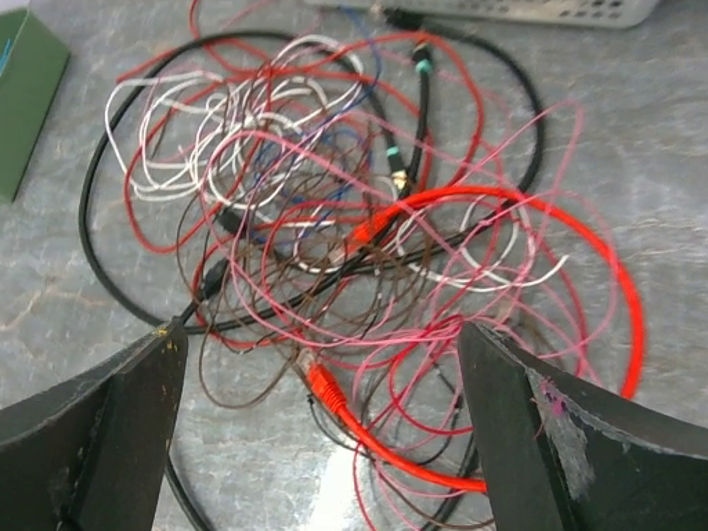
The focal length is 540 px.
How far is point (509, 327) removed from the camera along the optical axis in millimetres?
316

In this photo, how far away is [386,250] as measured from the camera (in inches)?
13.98

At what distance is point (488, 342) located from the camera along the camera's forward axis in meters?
0.126

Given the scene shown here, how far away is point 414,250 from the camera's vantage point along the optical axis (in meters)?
0.354

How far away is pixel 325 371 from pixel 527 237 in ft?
0.485

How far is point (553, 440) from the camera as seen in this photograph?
0.294 ft

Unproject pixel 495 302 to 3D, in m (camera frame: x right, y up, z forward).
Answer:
(0.084, -0.022, 0.326)

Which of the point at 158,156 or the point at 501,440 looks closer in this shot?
the point at 501,440

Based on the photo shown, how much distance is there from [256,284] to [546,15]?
275 millimetres

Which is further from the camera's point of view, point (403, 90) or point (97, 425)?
point (403, 90)

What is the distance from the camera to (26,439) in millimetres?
72

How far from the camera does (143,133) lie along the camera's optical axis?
0.481 meters

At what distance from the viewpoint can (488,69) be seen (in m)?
0.395

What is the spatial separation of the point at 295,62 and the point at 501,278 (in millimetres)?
259

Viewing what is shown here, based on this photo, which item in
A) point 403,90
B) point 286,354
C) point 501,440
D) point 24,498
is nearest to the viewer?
point 24,498

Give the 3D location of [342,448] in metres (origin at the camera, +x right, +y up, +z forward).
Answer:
(-0.007, -0.109, 0.323)

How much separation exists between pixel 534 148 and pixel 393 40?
0.155m

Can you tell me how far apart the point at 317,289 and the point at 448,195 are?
0.106m

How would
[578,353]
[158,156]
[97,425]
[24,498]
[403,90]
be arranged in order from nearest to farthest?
[24,498] < [97,425] < [578,353] < [403,90] < [158,156]

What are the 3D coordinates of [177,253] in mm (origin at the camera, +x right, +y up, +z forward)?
(-133, 9, 401)

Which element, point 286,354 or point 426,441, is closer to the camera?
point 426,441

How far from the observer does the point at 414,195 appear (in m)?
0.340

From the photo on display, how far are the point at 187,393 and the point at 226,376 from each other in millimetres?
31
